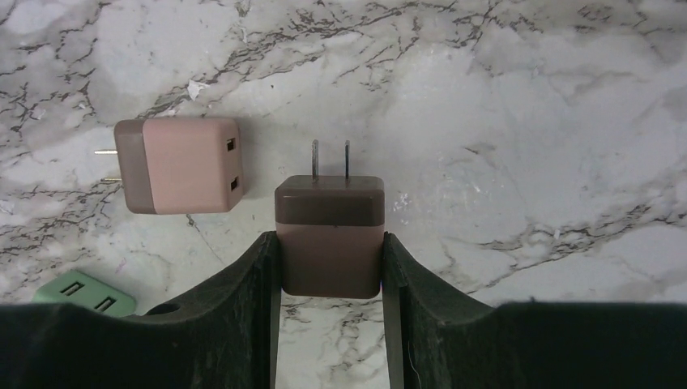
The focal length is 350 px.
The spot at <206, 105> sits 166 millimeters from the camera.
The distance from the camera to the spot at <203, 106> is 166 millimeters.
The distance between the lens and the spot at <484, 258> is 182 millimeters.
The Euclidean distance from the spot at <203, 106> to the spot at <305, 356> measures 146 millimeters.
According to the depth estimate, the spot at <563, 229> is 176 millimeters from the camera.
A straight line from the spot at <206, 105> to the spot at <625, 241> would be 219 millimeters long.
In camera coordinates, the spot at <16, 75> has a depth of 165 millimeters.
